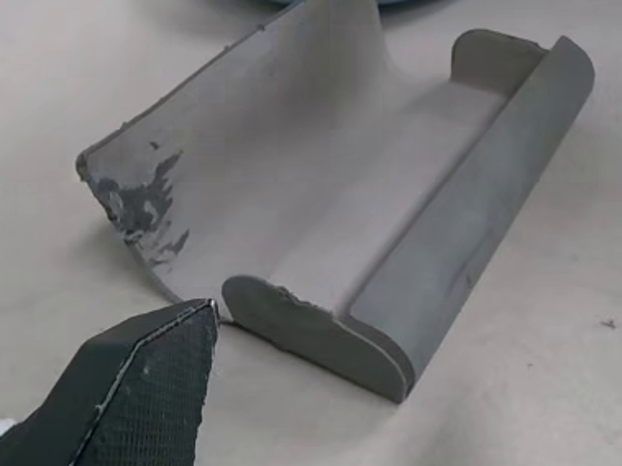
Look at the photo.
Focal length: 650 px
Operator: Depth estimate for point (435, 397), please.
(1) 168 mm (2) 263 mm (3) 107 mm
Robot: 1
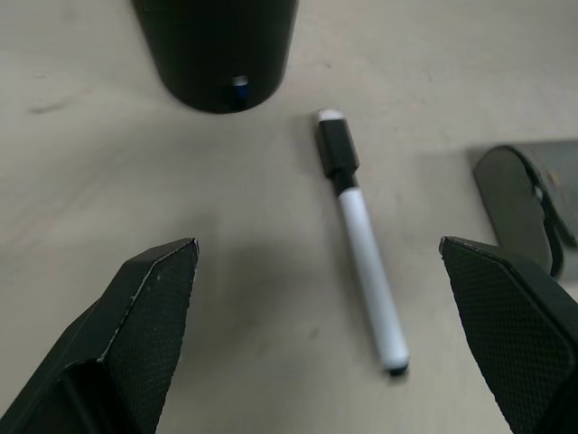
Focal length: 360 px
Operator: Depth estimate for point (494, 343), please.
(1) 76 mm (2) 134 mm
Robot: 1
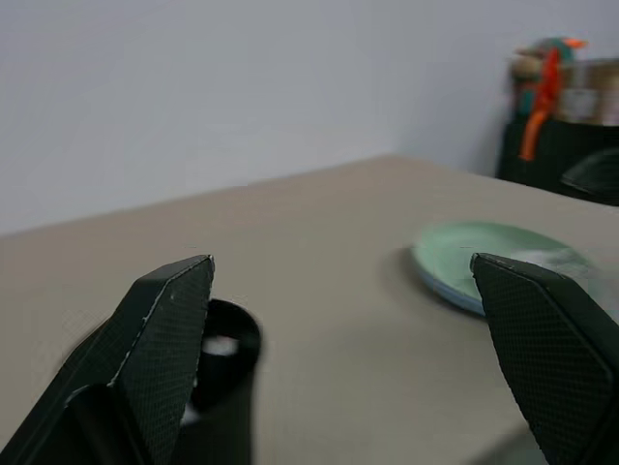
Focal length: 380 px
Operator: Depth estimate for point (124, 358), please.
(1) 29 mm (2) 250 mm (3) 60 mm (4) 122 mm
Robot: 3
